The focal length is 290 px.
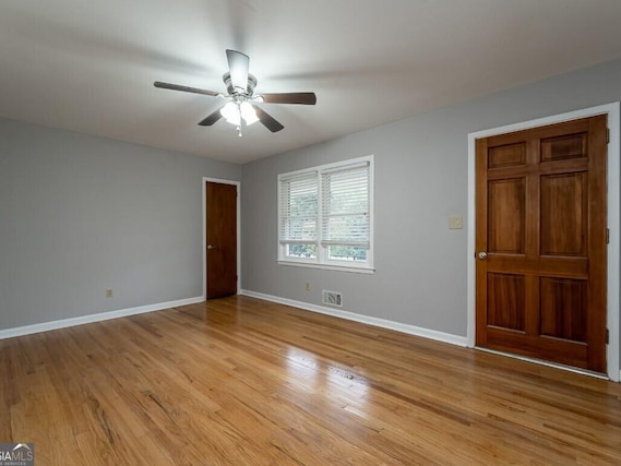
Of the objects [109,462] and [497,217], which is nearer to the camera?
[109,462]

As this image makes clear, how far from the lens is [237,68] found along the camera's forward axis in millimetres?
2062

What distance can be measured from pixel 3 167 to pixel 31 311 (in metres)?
1.72

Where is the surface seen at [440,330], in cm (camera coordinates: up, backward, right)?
(-107, -320, 143)

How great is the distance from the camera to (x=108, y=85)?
106 inches

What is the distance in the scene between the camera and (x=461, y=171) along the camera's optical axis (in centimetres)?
306

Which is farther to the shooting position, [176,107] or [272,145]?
[272,145]

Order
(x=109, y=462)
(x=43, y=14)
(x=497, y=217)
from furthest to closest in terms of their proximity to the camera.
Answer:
1. (x=497, y=217)
2. (x=43, y=14)
3. (x=109, y=462)

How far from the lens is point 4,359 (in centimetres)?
282

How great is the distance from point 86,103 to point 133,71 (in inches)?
40.6

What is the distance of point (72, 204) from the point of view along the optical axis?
153 inches

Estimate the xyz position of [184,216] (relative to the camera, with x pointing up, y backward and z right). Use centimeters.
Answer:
(28, -497, -211)

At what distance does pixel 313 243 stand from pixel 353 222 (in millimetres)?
809

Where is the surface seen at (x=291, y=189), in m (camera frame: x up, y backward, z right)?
(0.74, -4.94, -0.31)

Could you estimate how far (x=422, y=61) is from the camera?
231cm

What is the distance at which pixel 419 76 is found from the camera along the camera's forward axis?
2534 millimetres

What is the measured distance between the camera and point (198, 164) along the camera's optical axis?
5.11 meters

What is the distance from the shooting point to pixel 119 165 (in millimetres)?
4288

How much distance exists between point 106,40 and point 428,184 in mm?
3135

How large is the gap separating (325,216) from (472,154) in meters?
2.09

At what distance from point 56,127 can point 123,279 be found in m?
2.16

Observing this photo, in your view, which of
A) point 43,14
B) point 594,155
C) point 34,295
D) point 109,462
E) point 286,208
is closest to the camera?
point 109,462

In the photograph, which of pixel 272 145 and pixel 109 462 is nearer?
pixel 109 462
